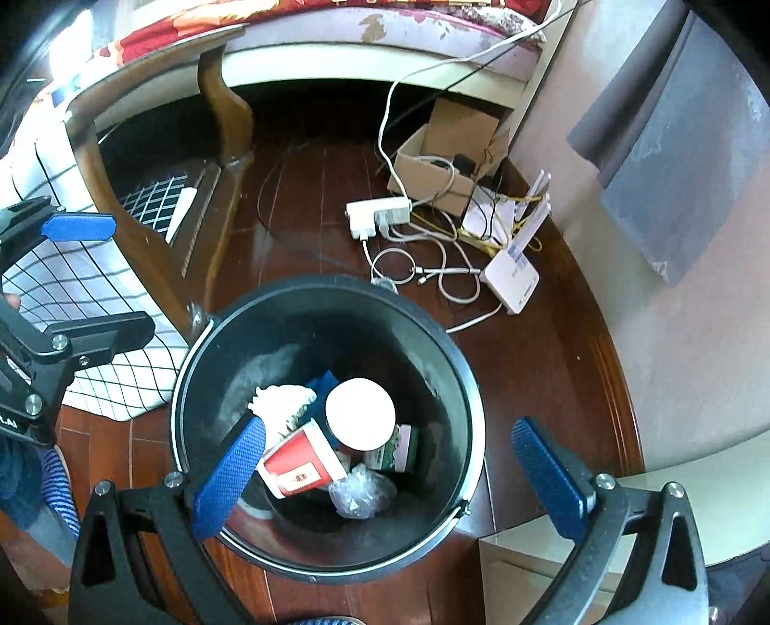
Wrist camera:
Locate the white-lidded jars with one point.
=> no white-lidded jars visible
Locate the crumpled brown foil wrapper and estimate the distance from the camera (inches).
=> can't see any crumpled brown foil wrapper
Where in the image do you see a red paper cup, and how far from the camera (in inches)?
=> 299,469, 10.5 in
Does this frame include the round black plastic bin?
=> yes
